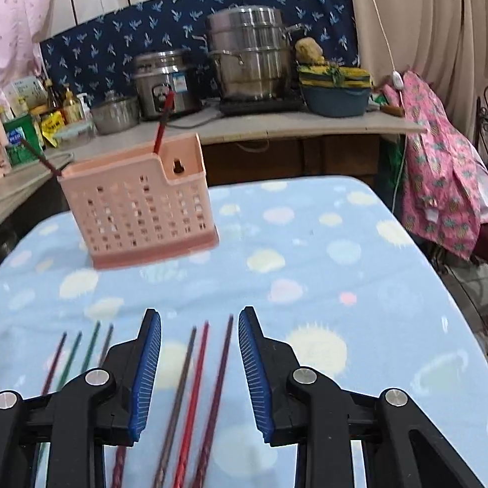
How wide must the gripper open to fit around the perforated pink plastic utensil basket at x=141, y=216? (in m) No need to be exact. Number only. 0.18
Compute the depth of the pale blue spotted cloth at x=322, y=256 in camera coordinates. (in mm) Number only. 363
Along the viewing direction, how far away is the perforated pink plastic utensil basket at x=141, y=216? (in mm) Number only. 391
